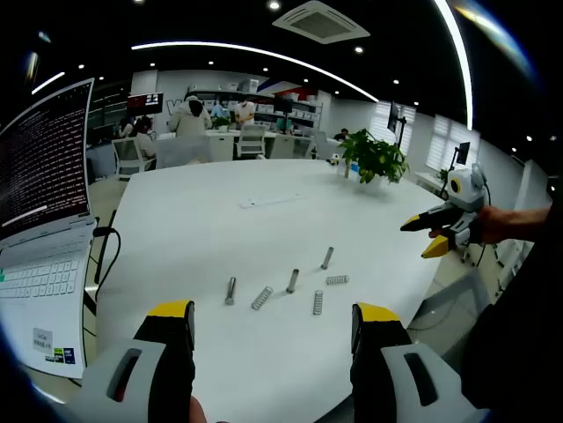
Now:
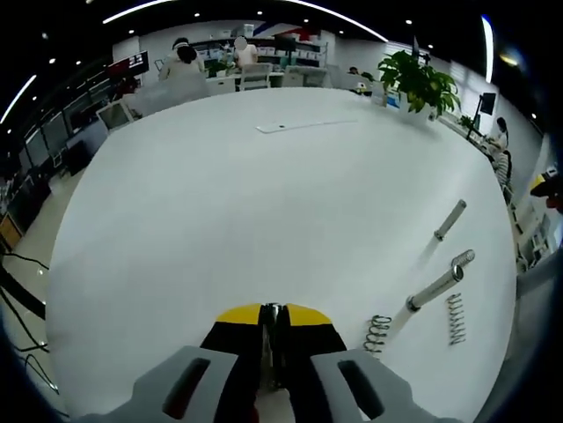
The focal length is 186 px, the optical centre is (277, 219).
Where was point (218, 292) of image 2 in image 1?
[211, 273]
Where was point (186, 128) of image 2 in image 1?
[196, 193]
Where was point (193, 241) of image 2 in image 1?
[202, 256]
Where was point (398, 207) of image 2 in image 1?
[302, 252]
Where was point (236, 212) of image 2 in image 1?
[221, 248]
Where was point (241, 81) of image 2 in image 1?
[239, 139]
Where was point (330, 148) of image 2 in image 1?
[277, 219]
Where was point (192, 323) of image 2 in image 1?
[199, 282]
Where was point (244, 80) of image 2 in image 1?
[242, 139]
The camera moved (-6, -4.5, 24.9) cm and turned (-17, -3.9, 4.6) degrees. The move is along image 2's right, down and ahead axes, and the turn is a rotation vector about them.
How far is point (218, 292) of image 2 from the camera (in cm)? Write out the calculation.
Same point in image 1: (211, 273)
Lens distortion: too large to triangulate
Depth ~ 13.1 cm
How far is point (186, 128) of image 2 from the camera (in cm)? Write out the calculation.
Same point in image 1: (196, 193)
Lens distortion: too large to triangulate
Depth ~ 38.1 cm
